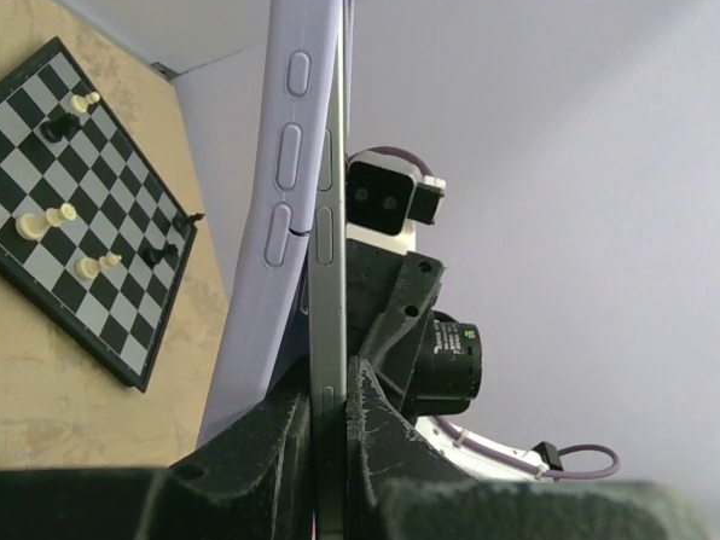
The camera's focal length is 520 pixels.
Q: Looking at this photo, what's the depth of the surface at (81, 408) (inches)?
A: 20.5 in
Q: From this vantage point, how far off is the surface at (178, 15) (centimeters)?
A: 82.1 cm
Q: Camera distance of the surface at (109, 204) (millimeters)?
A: 631 mm
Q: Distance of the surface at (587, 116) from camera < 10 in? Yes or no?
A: No
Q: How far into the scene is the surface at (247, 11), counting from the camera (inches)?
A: 33.7 in
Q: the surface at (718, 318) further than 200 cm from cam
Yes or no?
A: No
